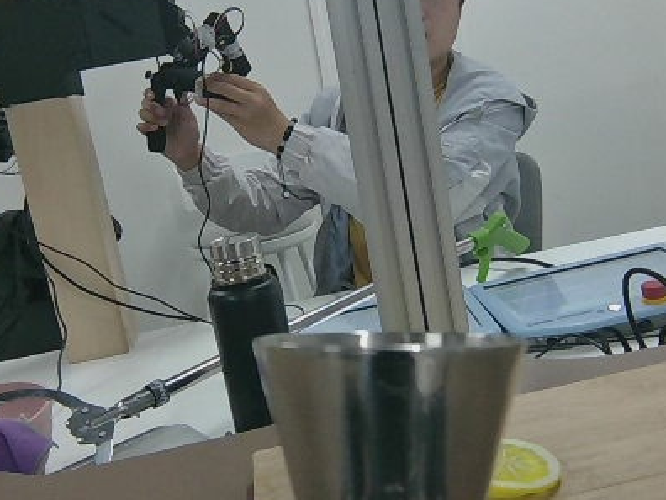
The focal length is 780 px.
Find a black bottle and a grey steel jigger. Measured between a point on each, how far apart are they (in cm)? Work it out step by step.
Black bottle: pixel (248, 310), depth ≈ 71.1 cm
Grey steel jigger: pixel (389, 418), depth ≈ 11.6 cm
Difference in the image plane ≈ 9.7 cm
Depth difference = 71.1 - 11.6 = 59.5 cm
Total distance = sqrt(difference in the image plane^2 + depth difference^2) = sqrt(9.7^2 + 59.5^2) = 60.3 cm
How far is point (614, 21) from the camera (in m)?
2.50
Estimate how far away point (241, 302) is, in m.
0.71
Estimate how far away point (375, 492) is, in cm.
11.9
